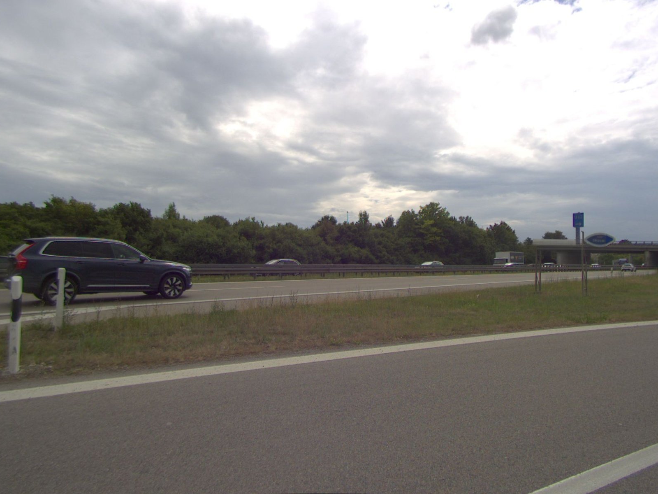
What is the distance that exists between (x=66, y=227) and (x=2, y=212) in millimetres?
4967

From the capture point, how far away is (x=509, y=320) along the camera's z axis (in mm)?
8443

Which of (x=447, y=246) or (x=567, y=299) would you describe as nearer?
(x=567, y=299)

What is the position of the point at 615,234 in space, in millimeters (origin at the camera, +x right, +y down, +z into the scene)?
(11385, -501, 16216)

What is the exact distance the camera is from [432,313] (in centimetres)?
988

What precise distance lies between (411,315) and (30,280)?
9.53 metres

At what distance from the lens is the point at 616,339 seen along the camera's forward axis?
6.94 m

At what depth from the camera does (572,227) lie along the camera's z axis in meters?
17.4

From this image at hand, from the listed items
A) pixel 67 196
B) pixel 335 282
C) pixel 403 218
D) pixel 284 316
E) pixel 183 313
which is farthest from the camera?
pixel 403 218

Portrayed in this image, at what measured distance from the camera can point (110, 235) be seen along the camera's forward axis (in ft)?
115

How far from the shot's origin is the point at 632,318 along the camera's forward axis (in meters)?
9.22

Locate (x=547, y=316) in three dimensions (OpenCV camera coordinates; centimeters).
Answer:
(491, 150, 910)

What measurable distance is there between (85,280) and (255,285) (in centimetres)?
740

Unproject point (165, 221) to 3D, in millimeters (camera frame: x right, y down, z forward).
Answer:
(-18135, -2724, 44730)

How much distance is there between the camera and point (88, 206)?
126 feet

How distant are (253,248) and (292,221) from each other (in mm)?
12145

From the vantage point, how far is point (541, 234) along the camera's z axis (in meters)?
18.3

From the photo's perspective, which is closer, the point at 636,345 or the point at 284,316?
the point at 636,345

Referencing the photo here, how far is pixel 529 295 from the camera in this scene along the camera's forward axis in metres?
13.8

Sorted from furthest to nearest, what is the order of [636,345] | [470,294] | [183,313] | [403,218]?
[403,218]
[470,294]
[183,313]
[636,345]

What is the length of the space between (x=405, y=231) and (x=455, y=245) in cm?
1318

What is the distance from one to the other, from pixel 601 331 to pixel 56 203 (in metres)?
42.0

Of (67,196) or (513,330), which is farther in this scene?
(67,196)
